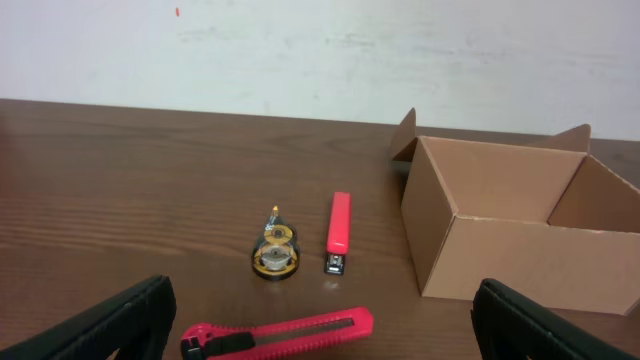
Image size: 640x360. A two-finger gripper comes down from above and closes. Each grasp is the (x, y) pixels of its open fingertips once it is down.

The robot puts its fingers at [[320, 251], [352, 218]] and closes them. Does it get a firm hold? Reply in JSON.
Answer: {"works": false, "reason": "finger_hits_object"}

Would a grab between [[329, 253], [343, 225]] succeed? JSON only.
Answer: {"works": false, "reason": "too_narrow"}

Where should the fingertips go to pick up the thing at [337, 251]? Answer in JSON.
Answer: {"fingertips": [[318, 231], [356, 236]]}

